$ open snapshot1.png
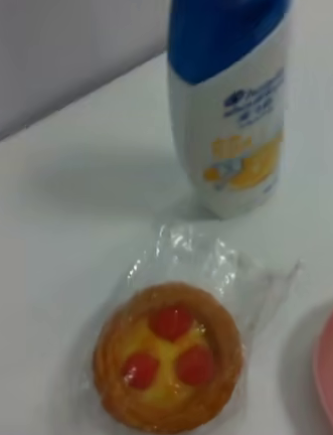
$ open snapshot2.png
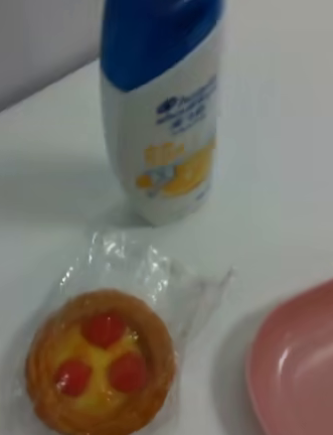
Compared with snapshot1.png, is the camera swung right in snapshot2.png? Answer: yes
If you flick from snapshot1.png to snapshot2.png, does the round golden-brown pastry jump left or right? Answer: left
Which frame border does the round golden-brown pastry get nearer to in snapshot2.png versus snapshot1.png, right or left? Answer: left
